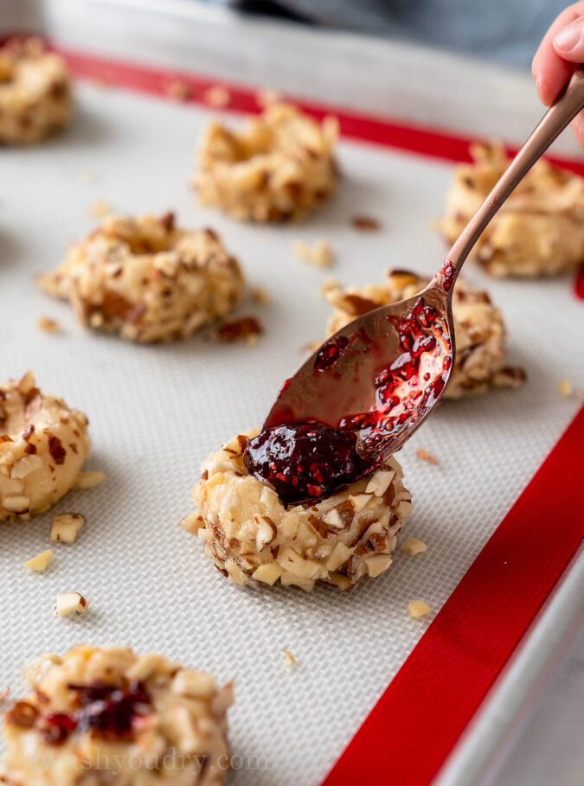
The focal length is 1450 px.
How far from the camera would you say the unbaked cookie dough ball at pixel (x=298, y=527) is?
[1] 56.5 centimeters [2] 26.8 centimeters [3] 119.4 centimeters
2
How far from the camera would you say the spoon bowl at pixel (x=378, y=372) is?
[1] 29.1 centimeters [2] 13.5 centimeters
1
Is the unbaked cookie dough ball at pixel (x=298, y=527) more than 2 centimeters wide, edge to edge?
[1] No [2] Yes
2
